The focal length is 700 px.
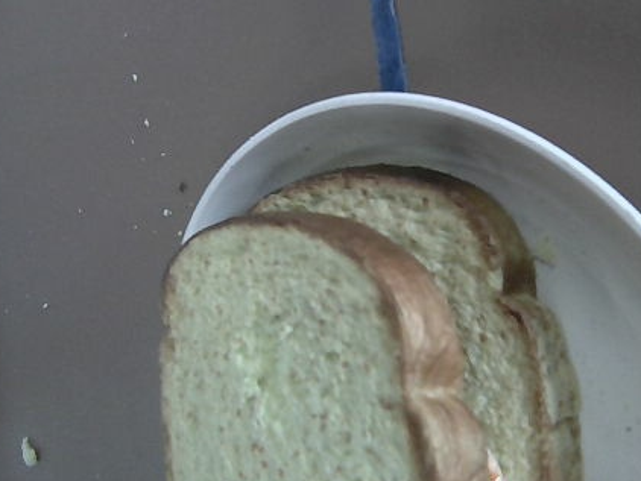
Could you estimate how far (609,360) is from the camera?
0.581ft

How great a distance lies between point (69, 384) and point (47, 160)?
120 millimetres

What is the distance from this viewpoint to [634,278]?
6.58 inches

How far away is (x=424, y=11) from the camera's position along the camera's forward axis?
0.658 feet

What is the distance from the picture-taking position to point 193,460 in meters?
0.20

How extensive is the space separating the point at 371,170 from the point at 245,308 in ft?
0.17

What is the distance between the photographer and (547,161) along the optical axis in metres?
0.17

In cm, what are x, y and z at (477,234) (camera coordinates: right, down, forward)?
(4.0, -0.2, 17.5)

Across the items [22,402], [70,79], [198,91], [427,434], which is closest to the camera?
[427,434]

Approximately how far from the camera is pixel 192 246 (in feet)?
0.65

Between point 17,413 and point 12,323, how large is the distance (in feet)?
0.19

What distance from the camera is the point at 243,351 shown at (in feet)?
0.61

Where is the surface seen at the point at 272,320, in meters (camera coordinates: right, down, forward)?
(-0.012, 0.020, 0.176)

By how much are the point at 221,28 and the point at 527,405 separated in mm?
172

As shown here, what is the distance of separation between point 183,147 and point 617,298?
0.18 m

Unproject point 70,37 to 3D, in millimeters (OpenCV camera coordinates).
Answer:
(-114, -93, 325)

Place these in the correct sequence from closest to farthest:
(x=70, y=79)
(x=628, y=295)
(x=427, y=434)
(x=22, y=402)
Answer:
(x=427, y=434) < (x=628, y=295) < (x=70, y=79) < (x=22, y=402)

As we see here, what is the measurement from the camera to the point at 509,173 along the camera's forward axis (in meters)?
0.18

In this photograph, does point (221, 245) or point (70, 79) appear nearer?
point (221, 245)

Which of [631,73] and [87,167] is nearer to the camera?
[631,73]

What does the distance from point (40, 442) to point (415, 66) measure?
1.089ft

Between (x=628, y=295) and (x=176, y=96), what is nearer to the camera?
(x=628, y=295)

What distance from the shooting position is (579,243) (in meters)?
0.17
